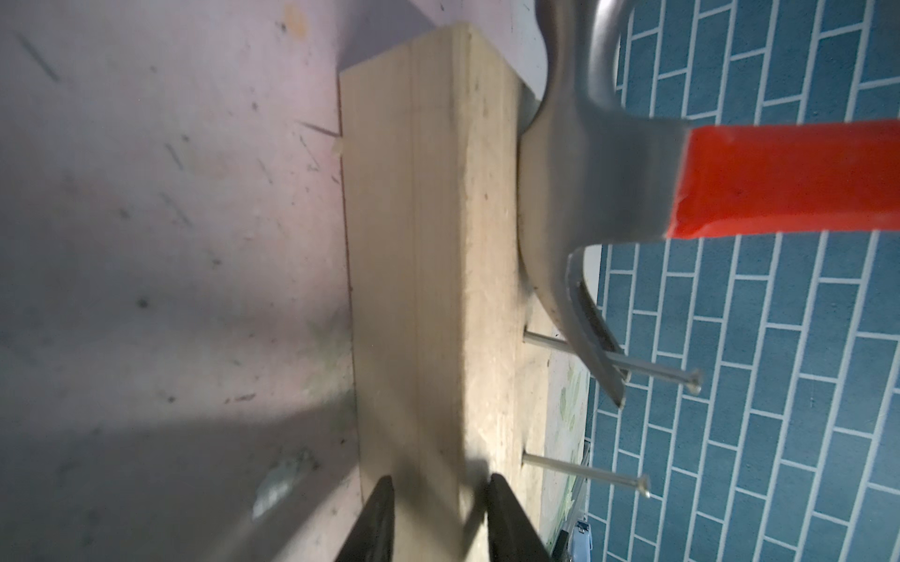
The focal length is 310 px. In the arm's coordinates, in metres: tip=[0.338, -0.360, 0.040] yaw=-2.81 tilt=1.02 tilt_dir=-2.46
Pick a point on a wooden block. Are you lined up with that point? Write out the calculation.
Wooden block: at (427, 244)
Spot straight below the gripper: (440, 479)
Gap right in the image ≈ -0.009 m
Gap up in the image ≈ 0.066 m
Image right, in the arm's axes = (cos(yaw), sin(yaw)) = (cos(-2.81), sin(-2.81)) = (-0.946, -0.326)
Image up, in the arm's axes = (-sin(yaw), cos(yaw)) = (0.326, -0.946)
Move = gap right × image right + gap up × image up = -0.009 × (-0.946, -0.326) + 0.066 × (0.326, -0.946) = (0.030, -0.060) m
New position = tip + move = (0.338, -0.360) + (0.030, -0.060) = (0.368, -0.420) m
Length of the move = √(0.030² + (-0.060)²) = 0.067 m
Lined up (within 0.02 m)? 0.067 ≥ 0.02, so no
